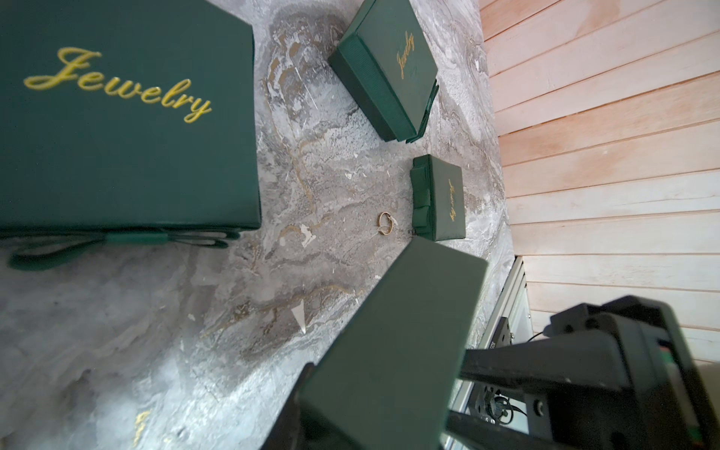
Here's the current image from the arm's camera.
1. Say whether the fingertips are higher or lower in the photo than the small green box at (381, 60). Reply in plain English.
In the photo, the fingertips appear lower than the small green box at (381, 60).
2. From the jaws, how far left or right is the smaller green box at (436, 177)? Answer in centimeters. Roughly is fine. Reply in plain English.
About 9 centimetres right, I think.
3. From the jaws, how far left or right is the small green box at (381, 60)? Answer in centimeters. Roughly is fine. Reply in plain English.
About 2 centimetres right, I think.
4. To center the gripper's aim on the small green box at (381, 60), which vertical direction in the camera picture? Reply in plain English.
Head up to aim at the small green box at (381, 60).
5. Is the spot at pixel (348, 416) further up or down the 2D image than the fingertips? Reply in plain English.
The spot at pixel (348, 416) is further down in the 2D image.
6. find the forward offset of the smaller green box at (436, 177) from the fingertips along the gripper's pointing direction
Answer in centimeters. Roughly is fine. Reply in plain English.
19 centimetres.
